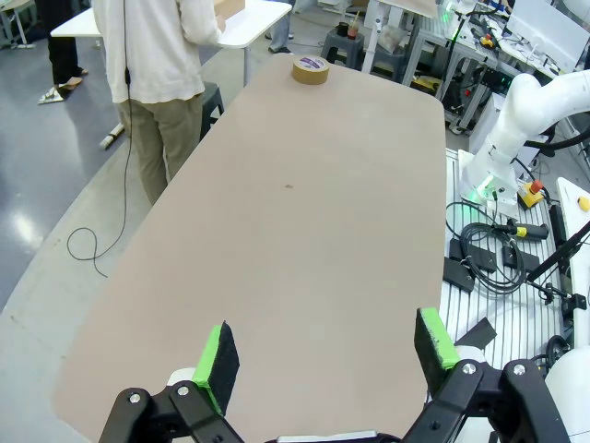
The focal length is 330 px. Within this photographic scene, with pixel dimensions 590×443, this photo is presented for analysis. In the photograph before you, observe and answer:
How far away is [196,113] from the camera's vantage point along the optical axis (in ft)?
3.808

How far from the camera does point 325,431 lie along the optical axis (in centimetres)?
44.5

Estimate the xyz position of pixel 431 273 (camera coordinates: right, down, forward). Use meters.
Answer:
(0.277, 0.098, 0.620)

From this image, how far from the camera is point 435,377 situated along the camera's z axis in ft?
0.320

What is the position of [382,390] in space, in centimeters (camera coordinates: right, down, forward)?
(14.6, 27.2, 48.7)

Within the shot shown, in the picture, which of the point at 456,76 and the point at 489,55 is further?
the point at 456,76

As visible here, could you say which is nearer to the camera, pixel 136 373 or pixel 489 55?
pixel 136 373

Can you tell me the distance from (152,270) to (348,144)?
0.538m

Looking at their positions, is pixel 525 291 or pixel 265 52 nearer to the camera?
pixel 525 291

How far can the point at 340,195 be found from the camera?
2.324 ft

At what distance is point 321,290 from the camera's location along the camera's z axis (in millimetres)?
583

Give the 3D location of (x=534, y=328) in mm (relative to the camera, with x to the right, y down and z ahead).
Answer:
(663, 284, 716)

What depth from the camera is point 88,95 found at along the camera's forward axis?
229.4cm

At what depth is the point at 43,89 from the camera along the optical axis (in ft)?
7.743

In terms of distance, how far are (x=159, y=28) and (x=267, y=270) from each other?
0.780 metres

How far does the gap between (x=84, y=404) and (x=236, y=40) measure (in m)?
1.217

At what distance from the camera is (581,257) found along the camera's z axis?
77.6 cm

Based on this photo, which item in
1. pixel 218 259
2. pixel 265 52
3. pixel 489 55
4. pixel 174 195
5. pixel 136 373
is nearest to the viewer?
pixel 136 373

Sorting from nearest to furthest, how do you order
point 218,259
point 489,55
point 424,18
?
point 218,259 < point 489,55 < point 424,18

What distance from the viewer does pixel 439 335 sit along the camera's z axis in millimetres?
106

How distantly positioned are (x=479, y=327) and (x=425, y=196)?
35.1 cm

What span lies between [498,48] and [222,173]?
85.98 inches

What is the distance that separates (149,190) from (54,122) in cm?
150.9
